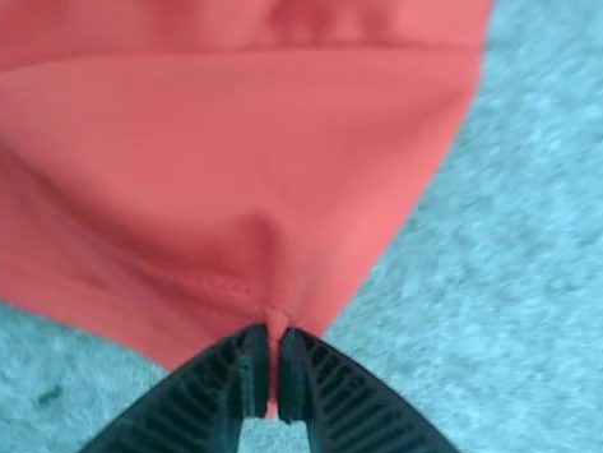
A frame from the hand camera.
[request] Depth to point <379, 158>, please.
[reply] About 15.4 centimetres
[request] Point <205, 421> and point <536, 225>: which one is nearer to the camera?
[reply] Point <205, 421>
[request] What depth would a depth sensor at the camera report for point <227, 98>?
[reply] About 15.7 centimetres
[request] How far into the scene is point <465, 124>, counting from the camera?
[reply] About 18.2 centimetres
[request] What depth would a depth sensor at the camera report for point <518, 8>?
[reply] About 17.8 centimetres
[request] Length of the straight line joining point <205, 421> and point <465, 124>?
[reply] About 12.6 centimetres
